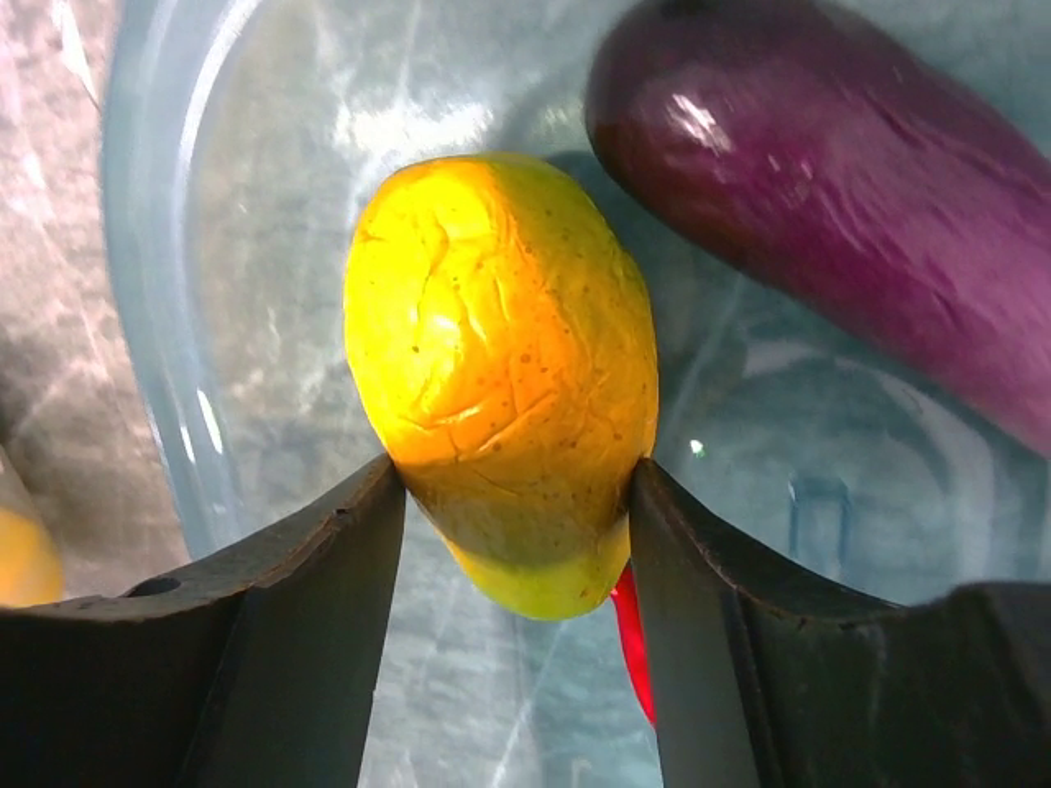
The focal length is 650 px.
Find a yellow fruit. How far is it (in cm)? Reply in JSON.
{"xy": [501, 348], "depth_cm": 11.1}
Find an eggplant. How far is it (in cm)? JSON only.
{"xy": [772, 127], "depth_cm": 10.0}
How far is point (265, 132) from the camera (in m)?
0.184
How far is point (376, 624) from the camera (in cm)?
12.1
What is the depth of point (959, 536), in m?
0.158
